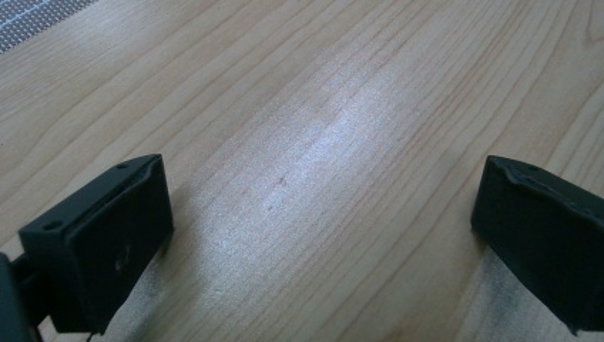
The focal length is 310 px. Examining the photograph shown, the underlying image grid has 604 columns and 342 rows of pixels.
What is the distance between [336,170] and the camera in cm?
10.5

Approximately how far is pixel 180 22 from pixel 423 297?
13.8 cm

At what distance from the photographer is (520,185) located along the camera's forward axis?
7.0cm

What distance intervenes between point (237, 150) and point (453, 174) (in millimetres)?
74

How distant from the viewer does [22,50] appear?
122 mm

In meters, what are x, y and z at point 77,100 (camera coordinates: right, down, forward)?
(-0.083, -0.026, 0.114)

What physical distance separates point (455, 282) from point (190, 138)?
0.097 metres

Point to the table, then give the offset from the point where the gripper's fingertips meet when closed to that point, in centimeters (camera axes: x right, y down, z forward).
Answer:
(299, 107), offset (-1.1, -2.5, 0.3)

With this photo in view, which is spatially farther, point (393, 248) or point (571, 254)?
point (393, 248)

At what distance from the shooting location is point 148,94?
11.5 cm

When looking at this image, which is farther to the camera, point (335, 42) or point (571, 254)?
point (335, 42)

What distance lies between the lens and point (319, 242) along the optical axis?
0.095 meters

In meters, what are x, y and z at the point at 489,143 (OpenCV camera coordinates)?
(0.067, -0.010, 0.110)

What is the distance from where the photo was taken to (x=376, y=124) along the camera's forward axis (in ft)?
0.367

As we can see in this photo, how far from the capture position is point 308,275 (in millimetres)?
92

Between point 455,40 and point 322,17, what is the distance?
56mm

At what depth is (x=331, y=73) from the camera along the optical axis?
12.0cm
